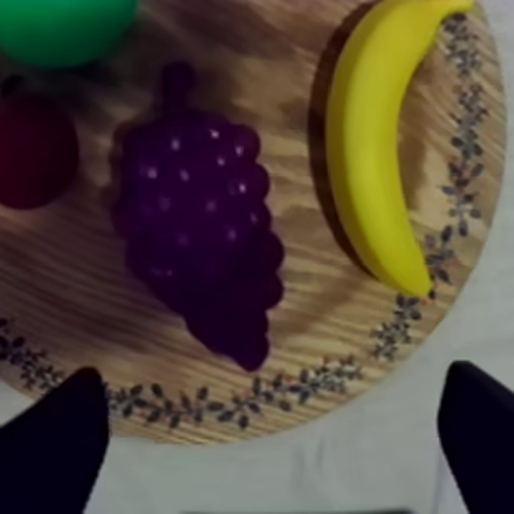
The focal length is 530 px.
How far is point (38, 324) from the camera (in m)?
0.251
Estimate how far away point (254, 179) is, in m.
0.214
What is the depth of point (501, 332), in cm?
30.8
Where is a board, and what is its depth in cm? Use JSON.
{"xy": [78, 294], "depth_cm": 25.6}
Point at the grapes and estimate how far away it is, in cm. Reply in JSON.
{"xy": [200, 233], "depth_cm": 20.7}
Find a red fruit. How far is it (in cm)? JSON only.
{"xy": [23, 149], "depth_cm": 19.3}
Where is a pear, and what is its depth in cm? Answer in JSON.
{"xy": [58, 26], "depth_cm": 17.6}
